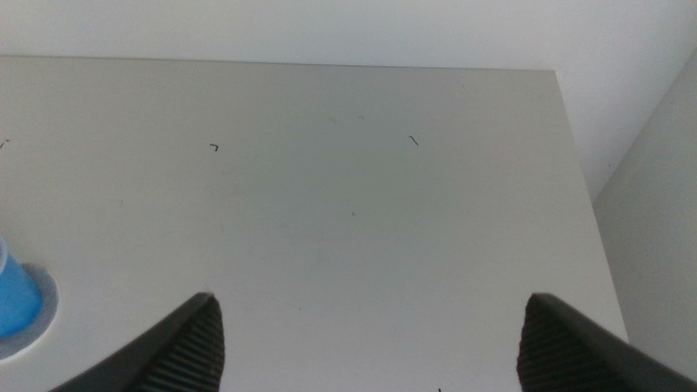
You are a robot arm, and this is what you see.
**to reach the cup at pixel (11, 299) do the jaws go right? Answer yes or no.**
No.

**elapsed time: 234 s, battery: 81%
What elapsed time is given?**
234 s

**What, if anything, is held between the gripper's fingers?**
Nothing

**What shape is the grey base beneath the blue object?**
The visible part of the base looks round.

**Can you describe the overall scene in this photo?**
Two dark gripper fingers reach in from the bottom over a mostly bare, pale grey surface with a few small dark marks or specks on it. A blue object on a round grey base is partly visible at the left edge. Plain, light-coloured walls or panels appear behind and to the right of the surface.

**how much further forward from the jaw tips to the cup at pixel (11, 299)
Give it in mm. Reply in plain English.**
231 millimetres from the fingertips.

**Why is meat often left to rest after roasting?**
Resting helps the meat keep more of its juices when it is cut.

